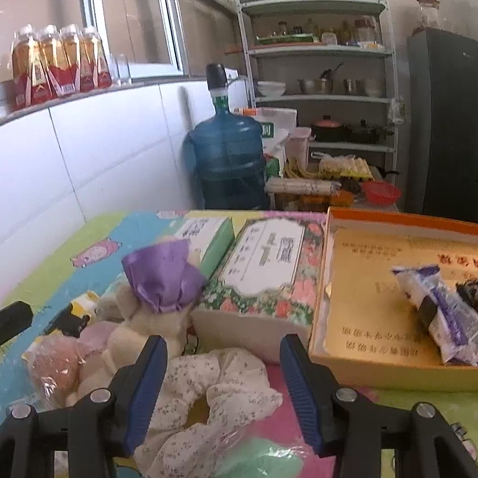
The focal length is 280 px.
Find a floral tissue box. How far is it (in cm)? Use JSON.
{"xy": [260, 296], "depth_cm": 18.7}
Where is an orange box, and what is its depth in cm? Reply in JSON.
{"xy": [368, 337], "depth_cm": 20.3}
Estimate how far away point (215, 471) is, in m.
0.112
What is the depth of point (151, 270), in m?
0.172
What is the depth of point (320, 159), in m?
1.343
